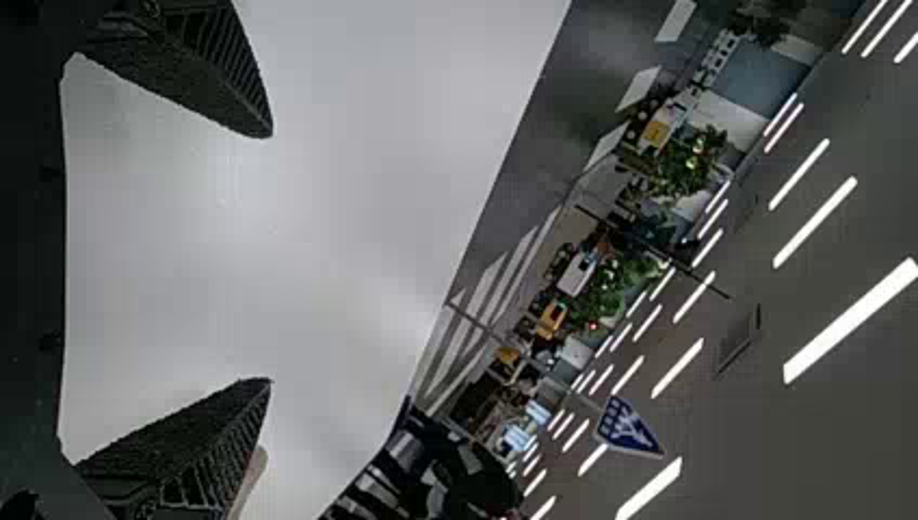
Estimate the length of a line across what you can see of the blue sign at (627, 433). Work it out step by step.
Physical size: about 41.6 cm
Edge pixels: (605, 412), (650, 456)
Size in the image = sqrt((650 - 605)^2 + (456 - 412)^2) = 63 px
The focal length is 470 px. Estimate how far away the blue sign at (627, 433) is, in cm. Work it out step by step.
Distance = focal length * physical size / size in the image = 470 * 41.6 / 63 = 310.3 cm
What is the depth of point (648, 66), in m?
5.828
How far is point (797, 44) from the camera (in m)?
7.655
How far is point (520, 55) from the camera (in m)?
0.433
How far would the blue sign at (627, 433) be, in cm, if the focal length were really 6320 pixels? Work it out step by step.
Distance = focal length * physical size / size in the image = 6320 * 41.6 / 63 = 4173.2 cm
